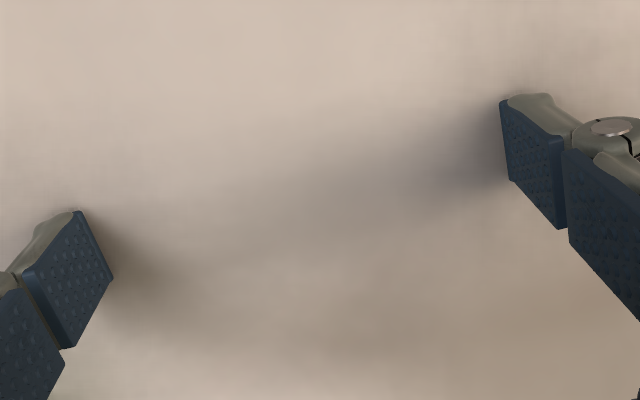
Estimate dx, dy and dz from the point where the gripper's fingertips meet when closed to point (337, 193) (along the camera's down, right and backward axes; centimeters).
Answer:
(-0.3, 1.2, -0.8)

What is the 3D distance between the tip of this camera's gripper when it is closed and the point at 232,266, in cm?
3.3

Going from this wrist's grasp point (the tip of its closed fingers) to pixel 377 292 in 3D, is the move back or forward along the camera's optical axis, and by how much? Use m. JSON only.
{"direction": "forward", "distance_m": 0.023}

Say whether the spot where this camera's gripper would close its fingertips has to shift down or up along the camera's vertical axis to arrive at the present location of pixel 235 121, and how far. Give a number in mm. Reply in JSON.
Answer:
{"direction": "up", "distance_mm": 23}

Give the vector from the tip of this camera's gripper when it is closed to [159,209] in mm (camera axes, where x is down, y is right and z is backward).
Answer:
(1, -40, -8)

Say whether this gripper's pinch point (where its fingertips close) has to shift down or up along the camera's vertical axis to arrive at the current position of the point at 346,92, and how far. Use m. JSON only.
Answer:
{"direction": "up", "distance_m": 0.031}

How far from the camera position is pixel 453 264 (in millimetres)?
190

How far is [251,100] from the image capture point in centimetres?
16.5

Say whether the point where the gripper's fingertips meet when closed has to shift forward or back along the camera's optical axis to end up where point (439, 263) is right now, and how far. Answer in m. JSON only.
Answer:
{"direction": "forward", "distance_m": 0.019}

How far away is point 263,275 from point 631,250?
11.0 centimetres

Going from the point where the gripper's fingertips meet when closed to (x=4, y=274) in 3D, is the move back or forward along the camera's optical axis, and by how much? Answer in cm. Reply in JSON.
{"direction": "back", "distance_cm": 2.4}

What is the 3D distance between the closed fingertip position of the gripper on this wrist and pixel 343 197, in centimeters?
1.6

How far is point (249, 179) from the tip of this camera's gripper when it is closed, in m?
0.016

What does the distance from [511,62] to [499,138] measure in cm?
2.2

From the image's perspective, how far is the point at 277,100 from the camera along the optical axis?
166 millimetres

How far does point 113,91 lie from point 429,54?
8.5 centimetres

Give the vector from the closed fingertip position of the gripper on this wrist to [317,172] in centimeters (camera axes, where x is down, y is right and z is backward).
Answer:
(-0.9, 0.6, -0.5)

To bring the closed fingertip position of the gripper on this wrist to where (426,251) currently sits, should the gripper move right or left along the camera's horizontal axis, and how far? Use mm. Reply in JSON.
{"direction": "right", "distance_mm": 40}

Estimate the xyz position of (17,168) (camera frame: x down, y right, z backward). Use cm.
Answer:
(-0.9, -8.5, -17.1)

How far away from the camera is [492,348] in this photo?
20.4cm
